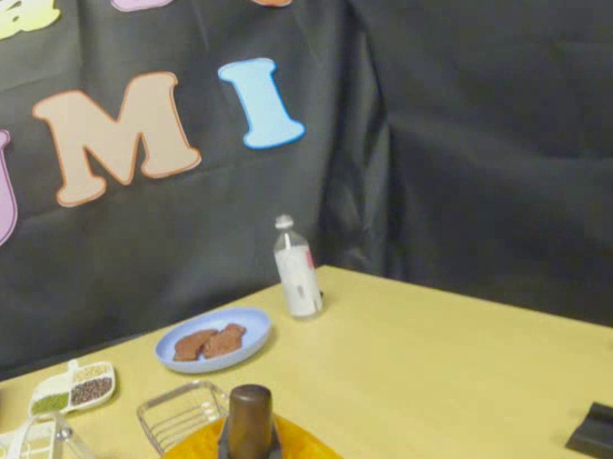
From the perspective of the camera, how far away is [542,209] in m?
0.786

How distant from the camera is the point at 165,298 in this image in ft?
2.700

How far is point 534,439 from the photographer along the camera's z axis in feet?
0.702

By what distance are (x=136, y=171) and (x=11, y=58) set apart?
0.532 metres

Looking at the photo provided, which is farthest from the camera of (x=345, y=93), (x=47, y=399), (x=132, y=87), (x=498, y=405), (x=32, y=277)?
(x=345, y=93)

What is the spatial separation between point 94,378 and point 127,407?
11.7cm

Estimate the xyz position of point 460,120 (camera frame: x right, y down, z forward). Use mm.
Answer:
(434, -360, 918)

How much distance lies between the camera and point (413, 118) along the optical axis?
1044 millimetres

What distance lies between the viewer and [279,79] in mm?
992

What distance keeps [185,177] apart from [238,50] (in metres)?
0.478

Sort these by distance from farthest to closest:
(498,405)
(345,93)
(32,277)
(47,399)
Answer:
1. (345,93)
2. (32,277)
3. (47,399)
4. (498,405)

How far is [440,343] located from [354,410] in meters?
0.180

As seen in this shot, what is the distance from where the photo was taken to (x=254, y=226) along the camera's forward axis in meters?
0.942

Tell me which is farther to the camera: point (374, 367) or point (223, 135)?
point (223, 135)

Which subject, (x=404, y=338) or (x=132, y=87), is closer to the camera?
(x=404, y=338)

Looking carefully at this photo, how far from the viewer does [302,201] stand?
3.292 ft

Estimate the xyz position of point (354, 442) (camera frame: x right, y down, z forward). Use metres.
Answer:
(0.052, 0.219, 0.277)

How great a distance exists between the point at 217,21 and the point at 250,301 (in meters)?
0.927

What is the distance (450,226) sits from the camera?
1036 millimetres

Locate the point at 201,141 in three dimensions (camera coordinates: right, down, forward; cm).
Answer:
(-25.5, -26.3, 87.6)

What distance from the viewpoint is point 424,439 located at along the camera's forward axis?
0.261 m

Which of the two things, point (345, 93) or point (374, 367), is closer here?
point (374, 367)

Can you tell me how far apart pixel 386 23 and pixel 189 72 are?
654 mm
